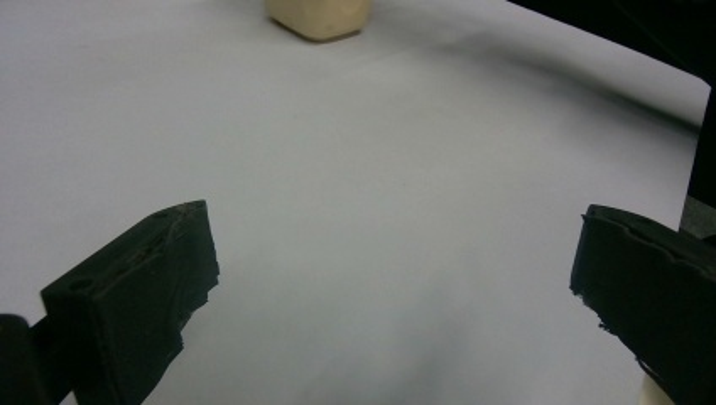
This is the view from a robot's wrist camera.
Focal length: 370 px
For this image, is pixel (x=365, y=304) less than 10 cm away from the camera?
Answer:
no
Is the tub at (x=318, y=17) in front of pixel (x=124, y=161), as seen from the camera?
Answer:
no
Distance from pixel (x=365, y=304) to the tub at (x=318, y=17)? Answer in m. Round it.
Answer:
0.26 m
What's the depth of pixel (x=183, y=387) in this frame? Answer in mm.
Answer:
128 mm
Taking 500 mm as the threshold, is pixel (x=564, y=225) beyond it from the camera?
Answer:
no
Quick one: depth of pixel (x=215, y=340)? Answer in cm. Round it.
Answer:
14 cm
